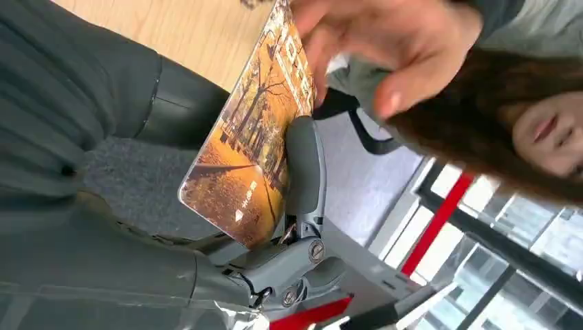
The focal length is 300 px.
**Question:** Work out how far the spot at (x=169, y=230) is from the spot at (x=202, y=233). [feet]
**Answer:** 0.6 feet

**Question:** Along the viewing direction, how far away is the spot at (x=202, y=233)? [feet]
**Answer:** 5.0 feet

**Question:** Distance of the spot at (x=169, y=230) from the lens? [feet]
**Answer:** 4.5 feet

